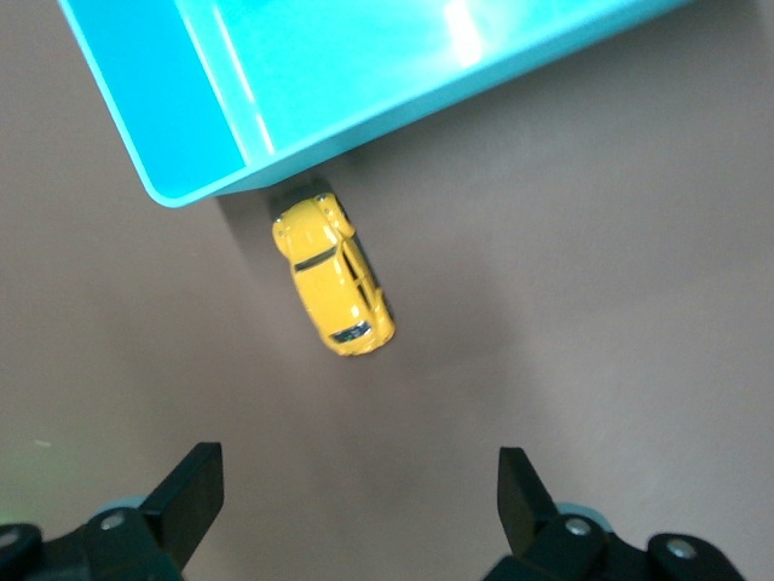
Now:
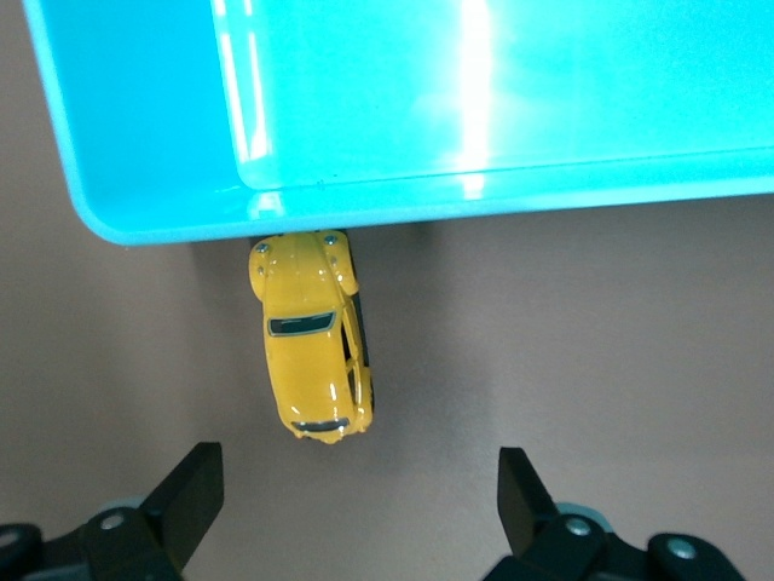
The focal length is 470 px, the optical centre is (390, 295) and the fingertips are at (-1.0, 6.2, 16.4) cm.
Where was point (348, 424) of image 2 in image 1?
[371, 327]
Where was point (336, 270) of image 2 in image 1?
[332, 217]
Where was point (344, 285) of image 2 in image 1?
[341, 229]
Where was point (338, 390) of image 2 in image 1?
[359, 308]
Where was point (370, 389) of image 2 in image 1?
[385, 303]
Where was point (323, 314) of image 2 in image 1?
[329, 248]
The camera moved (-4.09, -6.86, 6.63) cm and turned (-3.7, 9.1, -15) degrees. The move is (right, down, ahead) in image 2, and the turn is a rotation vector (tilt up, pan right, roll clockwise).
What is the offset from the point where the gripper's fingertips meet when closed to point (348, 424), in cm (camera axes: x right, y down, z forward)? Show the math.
Match in image 1: (371, 327)
Lens distortion: small
With the camera's turn undone = (371, 327) rotated by (3.7, -9.1, 15) degrees = (292, 281)
Parallax in y = 281 − 424 = -143 px
Pixels from centre = 281 − 295 = -14 px
Depth = (focal length × move down − pixels from centre × move ahead) ÷ parallax = (470 × (-6.86) − (-14) × 6.63) ÷ (-143) = (-3224.2 − (-92.82)) ÷ (-143) = -3131.38 ÷ (-143) = 21.9 cm
Right of the camera = (x − centre x) × depth ÷ focal length = (348 − 390) × 21.9 ÷ 470 = -2.0 cm
Down from the camera = (y − centre y) × depth ÷ focal length = (424 − 295) × 21.9 ÷ 470 = 6.0 cm
From the fingertips = (right, down, depth) − fingertips = (-2.0, 6.0, 21.9) − (-1.0, 6.2, 16.4) = (-1.0, -0.2, 5.5) cm
Between the fingers? no
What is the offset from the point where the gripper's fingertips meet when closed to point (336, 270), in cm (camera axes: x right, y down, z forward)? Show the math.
Match in image 1: (332, 217)
Lens distortion: small
With the camera's turn undone = (332, 217) rotated by (3.7, -9.1, 15) degrees = (281, 160)
Parallax in y = 160 − 270 = -110 px
Pixels from centre = 160 − 295 = -135 px
Depth = (focal length × move down − pixels from centre × move ahead) ÷ parallax = (470 × (-6.86) − (-135) × 6.63) ÷ (-110) = (-3224.2 − (-895.05)) ÷ (-110) = -2329.15 ÷ (-110) = 21.2 cm
Right of the camera = (x − centre x) × depth ÷ focal length = (336 − 390) × 21.2 ÷ 470 = -2.4 cm
Down from the camera = (y − centre y) × depth ÷ focal length = (270 − 295) × 21.2 ÷ 470 = -1.1 cm
From the fingertips = (right, down, depth) − fingertips = (-2.4, -1.1, 21.2) − (-1.0, 6.2, 16.4) = (-1.4, -7.3, 4.8) cm
Between the fingers? no
